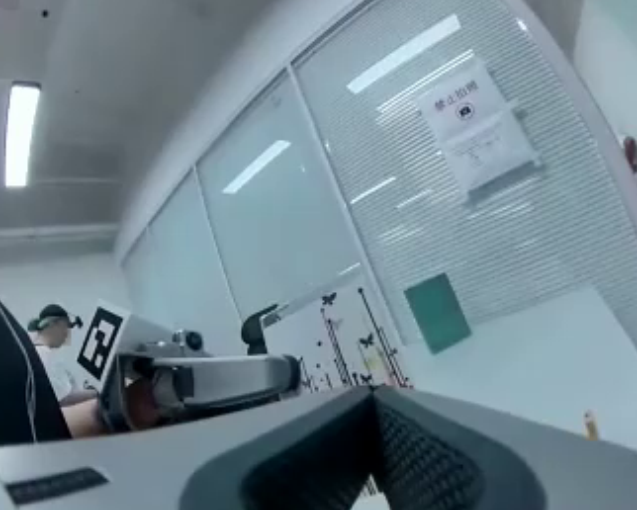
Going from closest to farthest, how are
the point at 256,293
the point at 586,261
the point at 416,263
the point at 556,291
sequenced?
the point at 586,261 < the point at 556,291 < the point at 416,263 < the point at 256,293

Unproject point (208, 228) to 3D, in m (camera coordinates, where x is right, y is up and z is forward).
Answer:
(-0.813, 0.192, 2.206)

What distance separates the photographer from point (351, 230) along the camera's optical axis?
1432 millimetres

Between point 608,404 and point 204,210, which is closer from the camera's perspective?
point 608,404

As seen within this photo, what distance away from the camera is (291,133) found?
5.311 feet

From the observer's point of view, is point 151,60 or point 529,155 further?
point 151,60

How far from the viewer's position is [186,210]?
240.5 cm

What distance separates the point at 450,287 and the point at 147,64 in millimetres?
3214

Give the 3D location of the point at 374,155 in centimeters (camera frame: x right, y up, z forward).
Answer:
(25.0, 46.3, 131.3)

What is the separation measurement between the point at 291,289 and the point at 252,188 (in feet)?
2.22

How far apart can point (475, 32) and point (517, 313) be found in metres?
1.17

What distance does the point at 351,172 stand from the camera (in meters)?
1.40

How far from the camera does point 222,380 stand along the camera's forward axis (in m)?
0.19

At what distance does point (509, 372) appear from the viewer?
578 millimetres

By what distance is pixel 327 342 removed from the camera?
0.19m

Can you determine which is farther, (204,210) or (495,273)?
(204,210)

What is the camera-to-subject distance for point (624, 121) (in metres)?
1.57

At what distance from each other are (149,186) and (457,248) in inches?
115.42

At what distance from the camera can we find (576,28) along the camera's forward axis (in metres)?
1.70

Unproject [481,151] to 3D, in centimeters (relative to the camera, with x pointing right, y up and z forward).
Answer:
(62.4, 41.1, 100.6)

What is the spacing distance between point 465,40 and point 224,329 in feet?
7.60

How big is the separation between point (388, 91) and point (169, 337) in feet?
4.40

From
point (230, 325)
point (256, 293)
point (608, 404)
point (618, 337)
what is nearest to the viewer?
point (608, 404)
